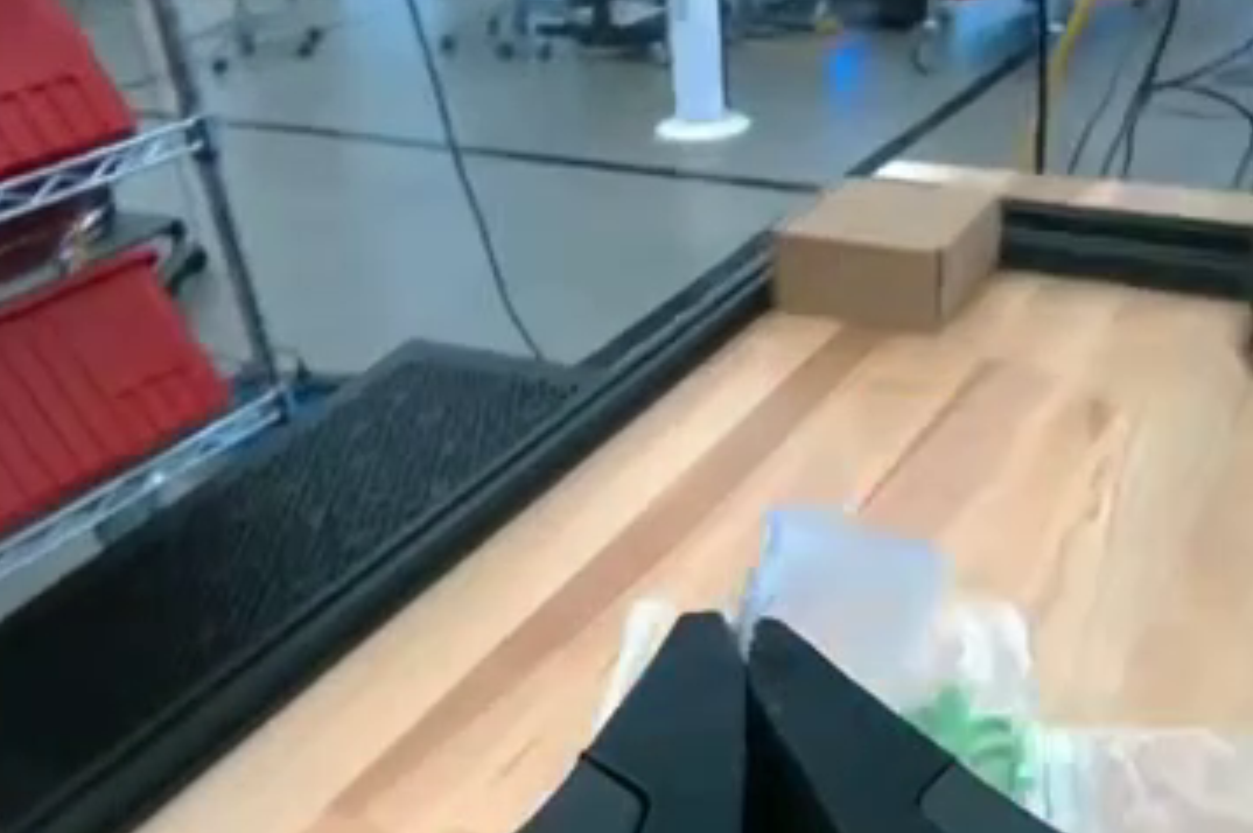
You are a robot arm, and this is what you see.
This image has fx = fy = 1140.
How broad is the cardboard box (cm)?
13.2

Guess how far the cardboard box is from the lens. [cm]
64.3

